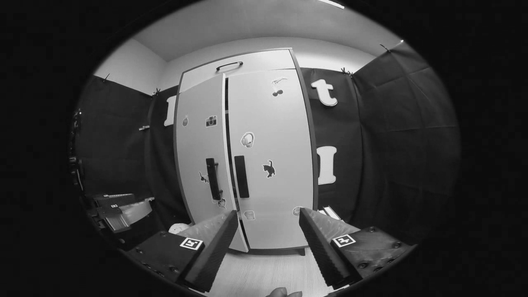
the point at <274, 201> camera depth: 0.40 m
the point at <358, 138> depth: 0.89 m
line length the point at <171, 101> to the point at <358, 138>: 1.57 m
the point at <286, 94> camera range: 0.40 m
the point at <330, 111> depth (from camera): 0.90 m
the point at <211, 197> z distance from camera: 0.38 m
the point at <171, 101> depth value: 0.80 m
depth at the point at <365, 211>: 0.77 m
